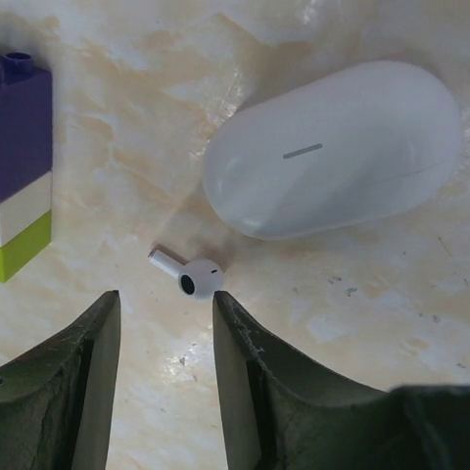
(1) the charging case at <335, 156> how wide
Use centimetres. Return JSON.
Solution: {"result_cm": 3.8}
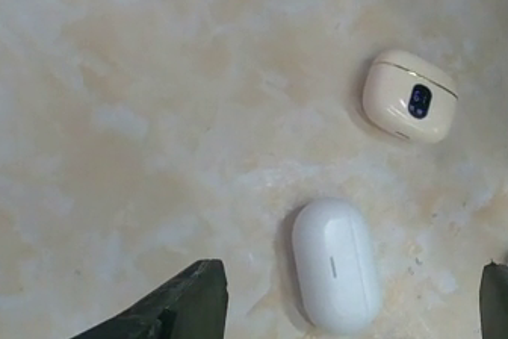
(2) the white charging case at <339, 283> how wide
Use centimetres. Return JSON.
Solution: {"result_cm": 3.7}
